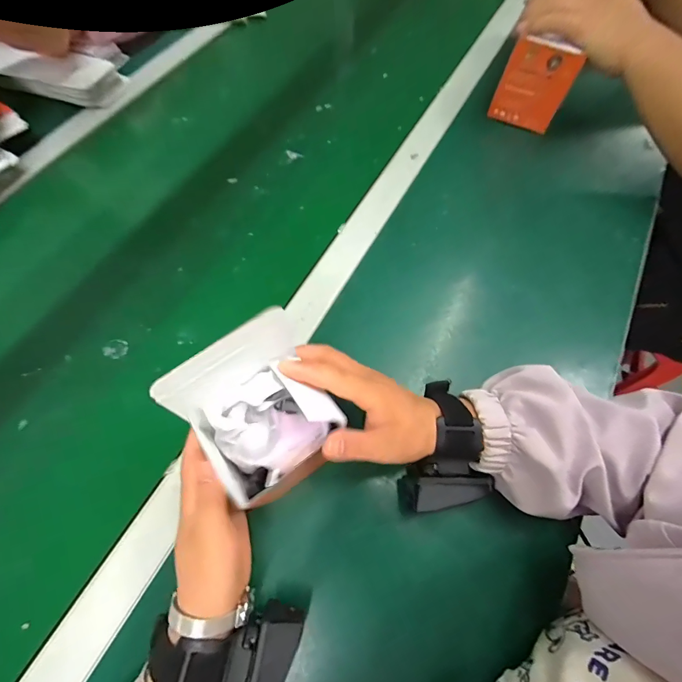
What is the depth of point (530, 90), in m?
0.473
